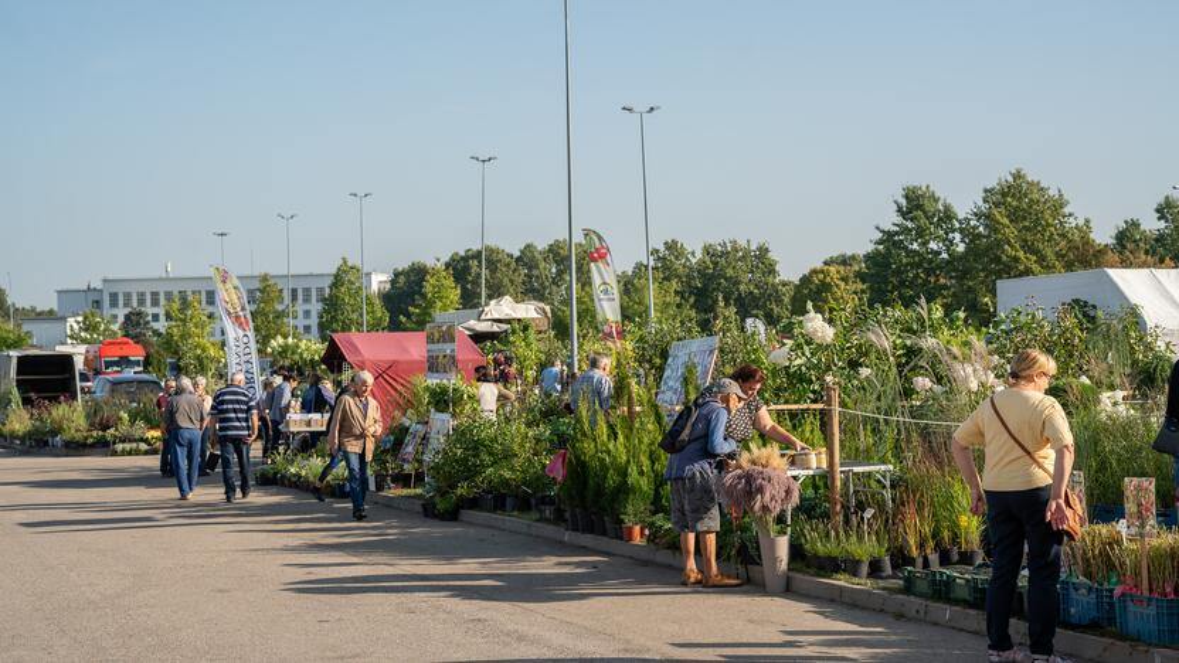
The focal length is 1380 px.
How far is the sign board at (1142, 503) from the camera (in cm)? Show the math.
Opposite edges: (1141, 477), (1143, 537)
Actual size ≈ 34.6 cm
Size in the image = √((1143 - 1141)² + (537 - 477)²) = 60 px
Distance from the camera = focal length × actual size / size in the image = 1380 × 34.6 / 60 = 795.8 cm
